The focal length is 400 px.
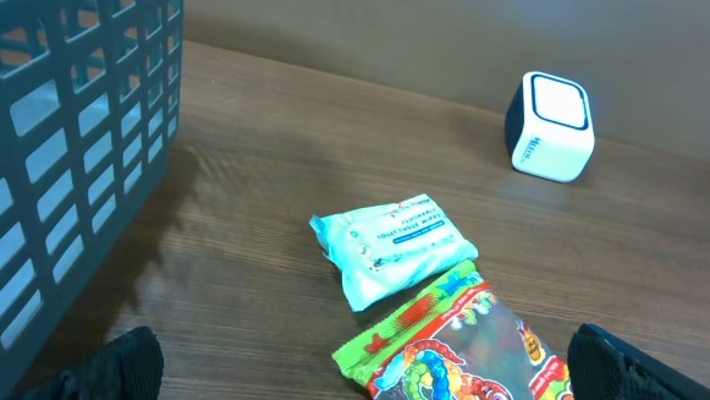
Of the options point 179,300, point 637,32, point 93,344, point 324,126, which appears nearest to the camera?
point 93,344

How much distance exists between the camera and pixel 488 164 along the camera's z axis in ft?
1.575

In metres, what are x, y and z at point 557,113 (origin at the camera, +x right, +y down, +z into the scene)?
(0.244, -0.104, 0.469)

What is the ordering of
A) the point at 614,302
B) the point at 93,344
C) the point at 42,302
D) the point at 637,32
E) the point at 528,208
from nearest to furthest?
the point at 42,302
the point at 93,344
the point at 614,302
the point at 528,208
the point at 637,32

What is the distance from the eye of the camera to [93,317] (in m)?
0.240

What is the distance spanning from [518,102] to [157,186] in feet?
1.417

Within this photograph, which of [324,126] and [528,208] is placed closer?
[528,208]

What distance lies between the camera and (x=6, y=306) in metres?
0.175

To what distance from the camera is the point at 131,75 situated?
9.30 inches

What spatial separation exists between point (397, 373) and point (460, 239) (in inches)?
5.09

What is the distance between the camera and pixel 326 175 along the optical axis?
0.397m

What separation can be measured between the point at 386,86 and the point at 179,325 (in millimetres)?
453

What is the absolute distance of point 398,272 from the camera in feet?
0.942

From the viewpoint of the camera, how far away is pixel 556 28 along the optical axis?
0.530 metres

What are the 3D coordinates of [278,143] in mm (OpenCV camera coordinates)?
(-81, -59, 423)

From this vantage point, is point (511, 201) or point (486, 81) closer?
point (511, 201)

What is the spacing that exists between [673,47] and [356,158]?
0.479 meters

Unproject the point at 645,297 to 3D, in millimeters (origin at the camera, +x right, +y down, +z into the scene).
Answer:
(270, 91, 354)

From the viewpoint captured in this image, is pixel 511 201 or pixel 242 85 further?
pixel 242 85

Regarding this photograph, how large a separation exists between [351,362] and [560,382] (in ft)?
0.448

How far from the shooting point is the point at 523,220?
40.7 cm

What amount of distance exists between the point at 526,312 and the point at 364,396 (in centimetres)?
15.5

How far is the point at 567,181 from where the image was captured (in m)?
0.489
